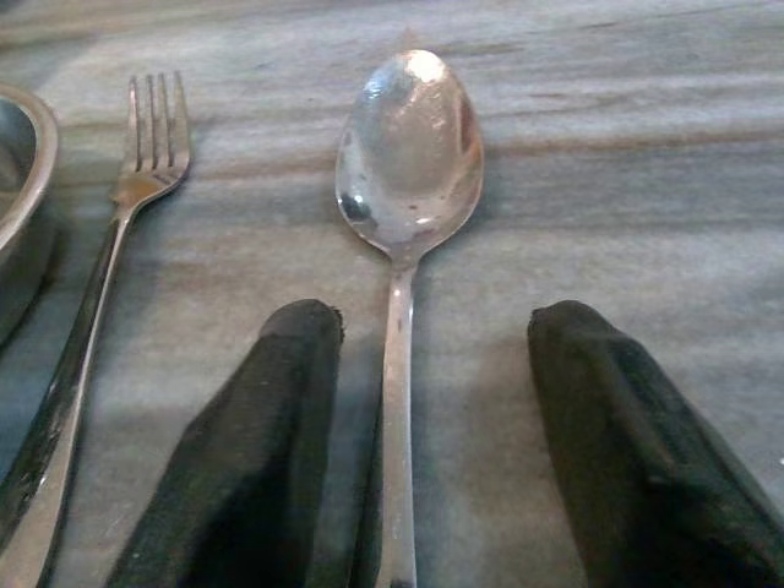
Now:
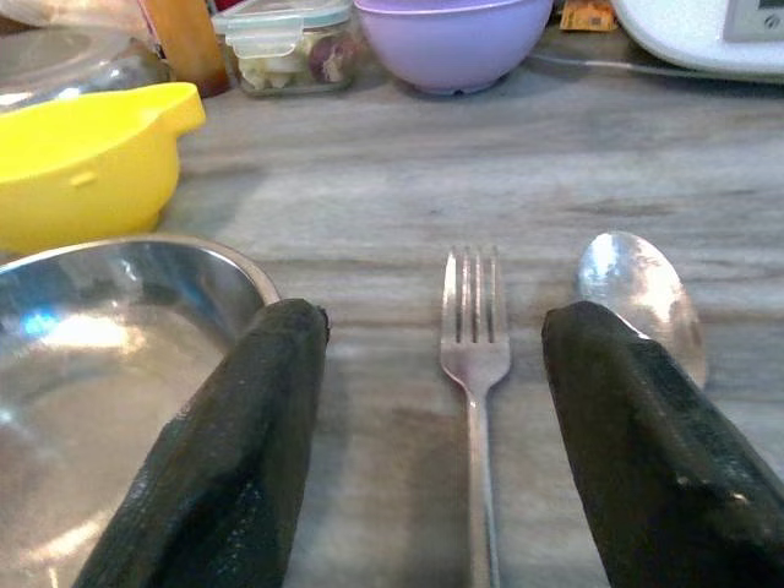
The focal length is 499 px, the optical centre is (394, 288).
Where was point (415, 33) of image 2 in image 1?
out of view
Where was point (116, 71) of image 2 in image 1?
out of view
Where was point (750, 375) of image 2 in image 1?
[539, 203]
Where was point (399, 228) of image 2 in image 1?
[219, 84]
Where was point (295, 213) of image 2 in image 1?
[111, 77]
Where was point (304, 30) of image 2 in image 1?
out of view
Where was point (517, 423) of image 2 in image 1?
[268, 267]
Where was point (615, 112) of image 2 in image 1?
out of view
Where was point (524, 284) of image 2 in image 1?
[331, 130]
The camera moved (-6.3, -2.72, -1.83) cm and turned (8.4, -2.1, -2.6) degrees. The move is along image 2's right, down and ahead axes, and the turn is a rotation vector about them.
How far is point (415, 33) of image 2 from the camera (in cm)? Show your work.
Same point in image 1: out of view, so can't triangulate
Estimated depth ≈ 31.4 cm
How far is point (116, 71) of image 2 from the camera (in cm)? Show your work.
Same point in image 1: out of view, so can't triangulate
Estimated depth ≈ 32.9 cm
